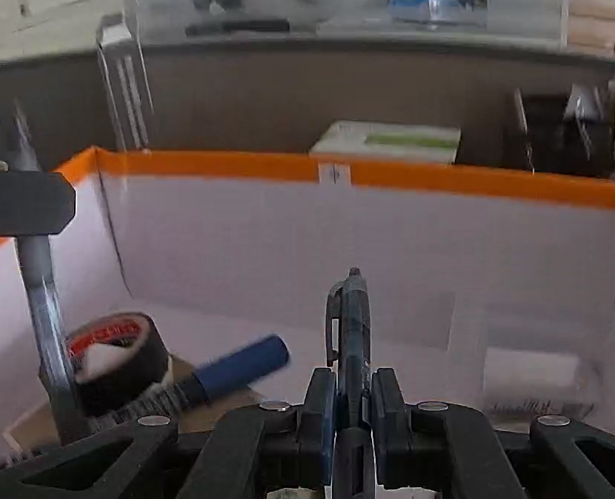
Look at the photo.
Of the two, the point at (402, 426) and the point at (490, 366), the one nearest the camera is the point at (402, 426).
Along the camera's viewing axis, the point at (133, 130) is 37.3 centimetres out.
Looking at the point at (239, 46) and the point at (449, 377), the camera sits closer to the point at (449, 377).
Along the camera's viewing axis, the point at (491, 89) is 33.7 centimetres out.
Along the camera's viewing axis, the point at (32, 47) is 45.1 centimetres out.
